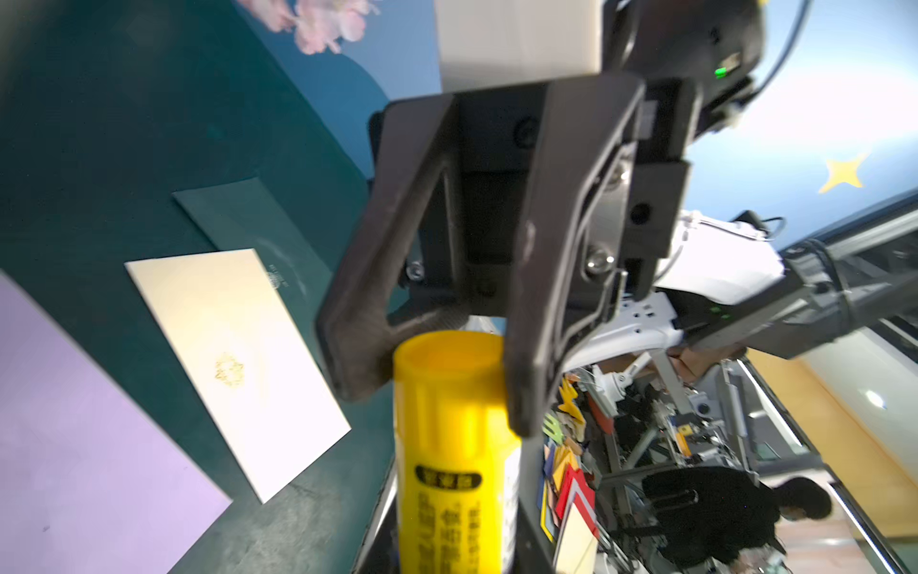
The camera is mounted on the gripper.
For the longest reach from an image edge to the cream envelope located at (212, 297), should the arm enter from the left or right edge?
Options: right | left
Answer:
right
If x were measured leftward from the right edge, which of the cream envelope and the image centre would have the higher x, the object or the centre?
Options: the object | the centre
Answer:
the object
